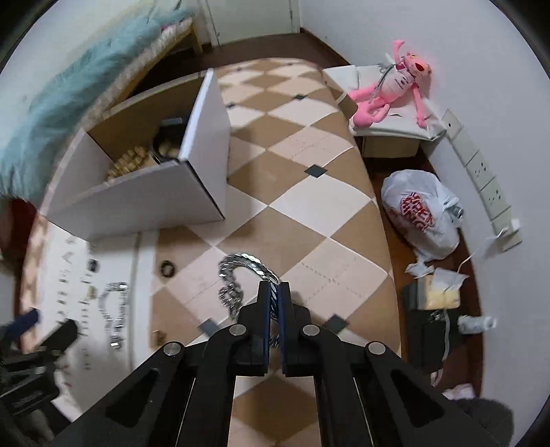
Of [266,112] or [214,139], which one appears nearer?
[214,139]

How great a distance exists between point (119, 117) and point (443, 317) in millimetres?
805

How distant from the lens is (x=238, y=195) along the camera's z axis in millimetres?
164

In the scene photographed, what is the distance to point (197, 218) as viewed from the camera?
0.15 metres

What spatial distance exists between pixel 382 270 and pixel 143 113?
25.9 centimetres

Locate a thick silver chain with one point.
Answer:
[227,266]

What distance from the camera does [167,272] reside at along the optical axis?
0.14m

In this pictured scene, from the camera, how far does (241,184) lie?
168mm

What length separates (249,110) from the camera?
0.21m

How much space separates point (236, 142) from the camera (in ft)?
0.62

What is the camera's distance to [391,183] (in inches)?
21.77

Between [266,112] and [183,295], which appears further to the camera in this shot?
[266,112]

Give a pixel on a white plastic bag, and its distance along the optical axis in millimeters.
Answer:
[422,213], 412 millimeters

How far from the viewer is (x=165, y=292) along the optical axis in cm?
13.9

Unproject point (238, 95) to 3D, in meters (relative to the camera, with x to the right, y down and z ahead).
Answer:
(-0.044, -0.177, 0.226)

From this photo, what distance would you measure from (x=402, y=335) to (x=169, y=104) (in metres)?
0.71

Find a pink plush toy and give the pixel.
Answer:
(395,89)

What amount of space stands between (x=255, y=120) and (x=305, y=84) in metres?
0.10

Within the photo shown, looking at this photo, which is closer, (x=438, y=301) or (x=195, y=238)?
(x=195, y=238)

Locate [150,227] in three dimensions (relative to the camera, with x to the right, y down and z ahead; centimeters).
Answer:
(-10.3, -0.6, 15.8)
